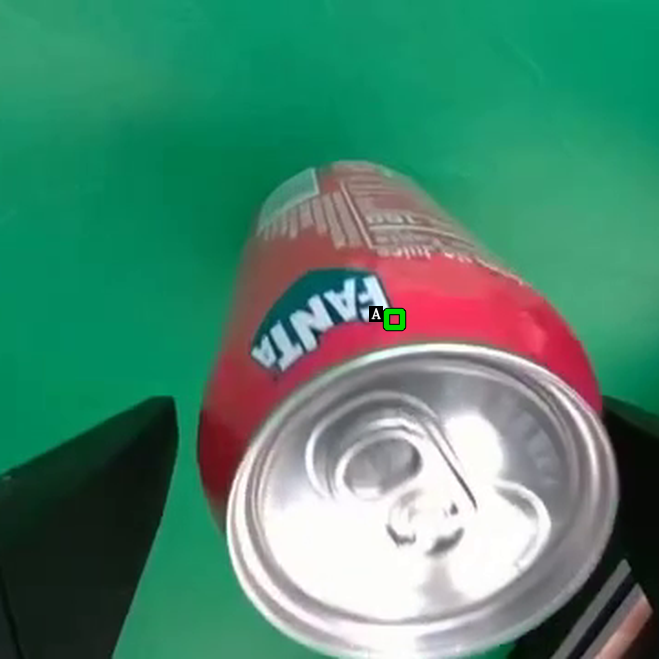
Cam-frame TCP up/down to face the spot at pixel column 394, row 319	up
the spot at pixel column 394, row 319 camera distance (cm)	7.9
